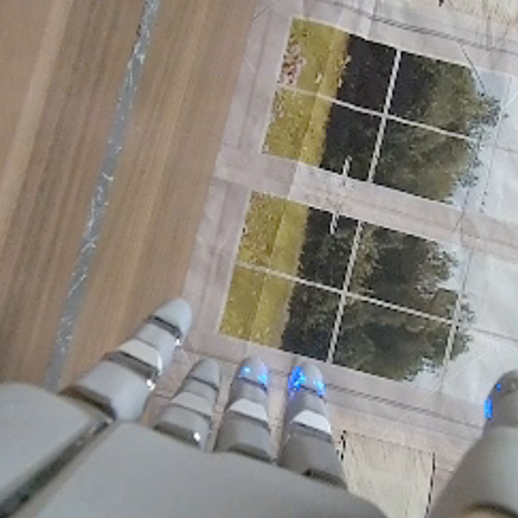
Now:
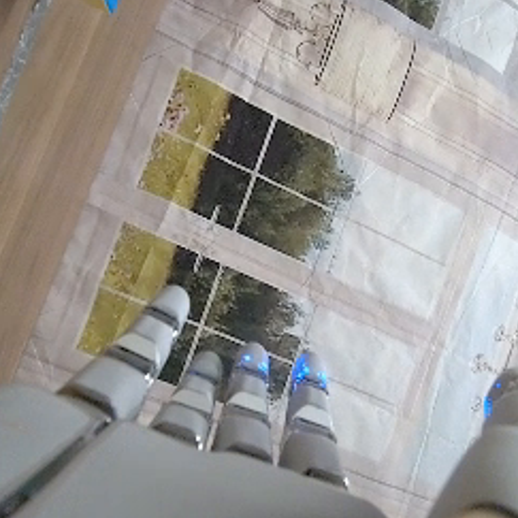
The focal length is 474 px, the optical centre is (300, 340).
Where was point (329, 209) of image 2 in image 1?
[473, 140]
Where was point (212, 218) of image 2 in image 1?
[343, 172]
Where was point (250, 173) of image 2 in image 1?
[379, 116]
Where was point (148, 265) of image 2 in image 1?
[281, 233]
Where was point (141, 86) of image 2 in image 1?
[255, 46]
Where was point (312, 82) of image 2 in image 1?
[435, 2]
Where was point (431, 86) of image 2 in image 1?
out of view
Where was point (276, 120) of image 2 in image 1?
[400, 53]
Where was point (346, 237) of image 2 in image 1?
[497, 168]
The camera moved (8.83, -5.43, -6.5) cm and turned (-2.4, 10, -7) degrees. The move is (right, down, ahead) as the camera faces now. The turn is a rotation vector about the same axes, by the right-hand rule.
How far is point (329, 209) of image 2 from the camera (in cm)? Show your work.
Match in image 1: (473, 140)
Lens distortion: small, but non-square pixels can throw off triangulation
Estimated depth ~ 62.2 cm
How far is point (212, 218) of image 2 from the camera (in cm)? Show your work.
Match in image 1: (343, 172)
Lens distortion: small, but non-square pixels can throw off triangulation
Estimated depth ~ 59.2 cm
